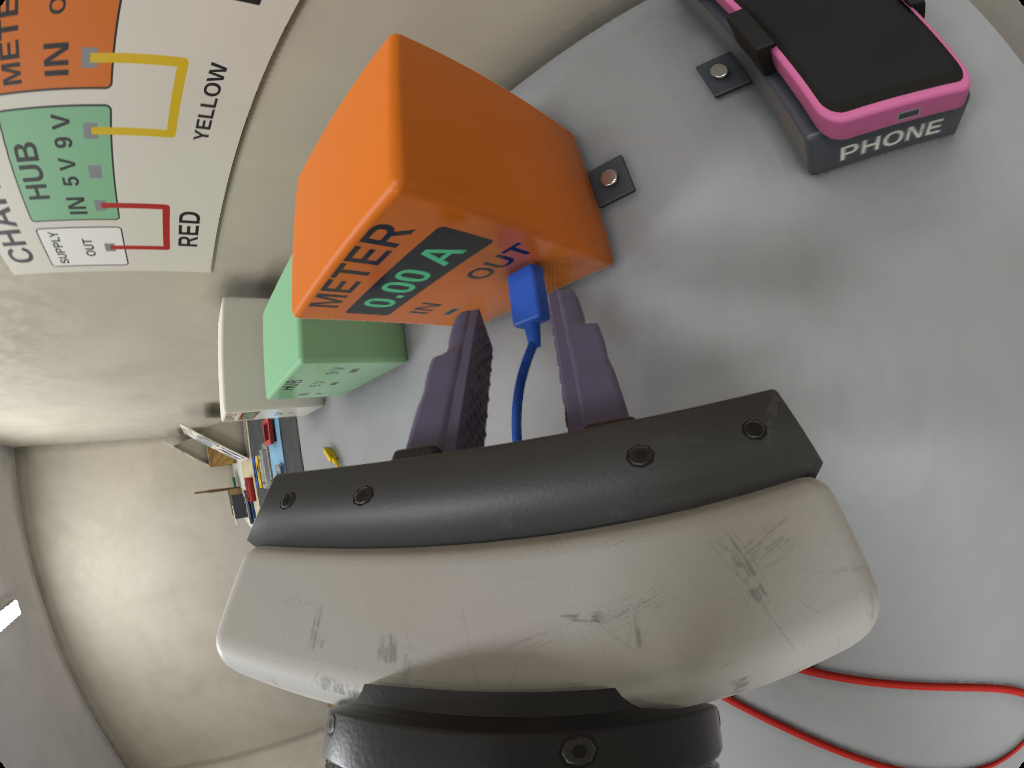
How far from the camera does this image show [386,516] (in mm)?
62

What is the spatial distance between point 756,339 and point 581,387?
0.311ft

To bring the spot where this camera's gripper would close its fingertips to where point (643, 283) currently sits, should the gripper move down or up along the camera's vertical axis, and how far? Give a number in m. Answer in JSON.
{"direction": "up", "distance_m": 0.023}

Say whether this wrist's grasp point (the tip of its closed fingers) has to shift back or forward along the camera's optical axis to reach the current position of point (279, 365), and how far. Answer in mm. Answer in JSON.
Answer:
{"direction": "forward", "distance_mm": 143}

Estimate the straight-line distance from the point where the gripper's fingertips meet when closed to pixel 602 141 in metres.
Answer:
0.121

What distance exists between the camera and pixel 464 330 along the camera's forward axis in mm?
134

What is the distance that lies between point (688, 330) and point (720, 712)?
0.685ft

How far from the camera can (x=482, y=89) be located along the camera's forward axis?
132 millimetres

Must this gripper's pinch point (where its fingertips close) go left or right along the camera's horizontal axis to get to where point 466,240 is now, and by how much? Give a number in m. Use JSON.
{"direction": "left", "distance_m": 0.019}

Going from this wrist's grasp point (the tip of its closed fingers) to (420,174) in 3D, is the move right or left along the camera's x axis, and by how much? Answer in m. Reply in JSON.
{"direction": "left", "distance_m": 0.029}

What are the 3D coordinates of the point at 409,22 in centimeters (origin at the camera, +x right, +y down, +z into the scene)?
(-6.4, -22.4, 15.7)

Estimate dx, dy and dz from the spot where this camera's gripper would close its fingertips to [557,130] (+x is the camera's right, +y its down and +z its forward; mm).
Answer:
(21, -110, 21)

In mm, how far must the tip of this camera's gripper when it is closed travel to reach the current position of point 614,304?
59

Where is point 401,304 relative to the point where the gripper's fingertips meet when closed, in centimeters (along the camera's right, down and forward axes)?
(-5.7, -1.4, 3.0)

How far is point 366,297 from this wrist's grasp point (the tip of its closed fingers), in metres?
0.071

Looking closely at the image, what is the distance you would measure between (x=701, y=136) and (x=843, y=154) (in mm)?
70

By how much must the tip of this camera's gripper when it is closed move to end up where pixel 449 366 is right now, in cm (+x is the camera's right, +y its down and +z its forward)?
(-2.2, 1.9, -3.4)

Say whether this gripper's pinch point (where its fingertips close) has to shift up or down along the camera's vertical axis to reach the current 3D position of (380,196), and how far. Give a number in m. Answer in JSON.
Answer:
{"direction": "up", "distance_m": 0.029}

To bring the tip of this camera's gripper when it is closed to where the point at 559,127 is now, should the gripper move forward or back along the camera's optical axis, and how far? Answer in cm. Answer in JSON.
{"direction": "forward", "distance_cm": 2.4}

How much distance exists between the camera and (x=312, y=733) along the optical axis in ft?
5.585
